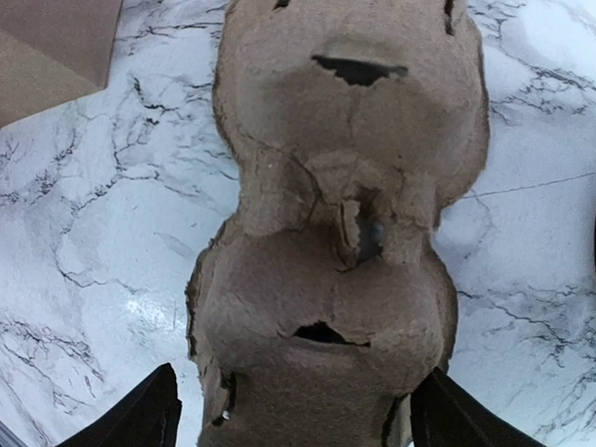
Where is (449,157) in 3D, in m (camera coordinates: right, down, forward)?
(0.043, -0.018, 0.084)

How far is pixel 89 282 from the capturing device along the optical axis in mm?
126

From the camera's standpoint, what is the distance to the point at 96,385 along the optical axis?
4.95 inches

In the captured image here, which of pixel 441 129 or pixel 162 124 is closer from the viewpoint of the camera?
pixel 441 129

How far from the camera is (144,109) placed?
0.405 feet

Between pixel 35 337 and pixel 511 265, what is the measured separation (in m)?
0.236

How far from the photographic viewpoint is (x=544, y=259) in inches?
4.19

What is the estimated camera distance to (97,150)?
0.413 feet

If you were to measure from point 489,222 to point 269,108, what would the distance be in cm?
9.1

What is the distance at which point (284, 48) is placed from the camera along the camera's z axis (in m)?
0.069

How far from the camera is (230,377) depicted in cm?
7.1

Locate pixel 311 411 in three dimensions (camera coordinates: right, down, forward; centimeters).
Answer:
(0.3, 4.6, 6.9)

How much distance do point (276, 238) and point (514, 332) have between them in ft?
0.348

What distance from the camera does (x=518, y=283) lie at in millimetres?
108

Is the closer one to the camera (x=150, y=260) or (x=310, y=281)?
(x=310, y=281)

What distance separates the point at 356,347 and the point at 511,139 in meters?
0.104

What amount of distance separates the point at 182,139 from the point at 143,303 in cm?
7.0

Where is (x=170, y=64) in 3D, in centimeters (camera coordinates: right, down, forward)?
(-5.6, -7.0, 12.3)

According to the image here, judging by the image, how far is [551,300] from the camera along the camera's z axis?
4.16 inches

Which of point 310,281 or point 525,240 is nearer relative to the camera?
point 310,281

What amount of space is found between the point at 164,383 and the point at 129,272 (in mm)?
63
